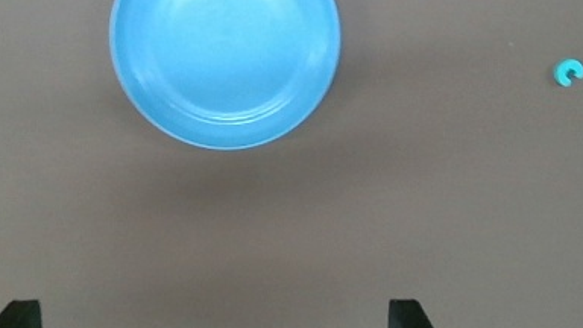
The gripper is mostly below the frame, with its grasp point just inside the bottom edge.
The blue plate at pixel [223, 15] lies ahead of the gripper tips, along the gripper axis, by 36.8 cm.
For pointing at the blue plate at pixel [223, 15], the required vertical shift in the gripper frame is up.
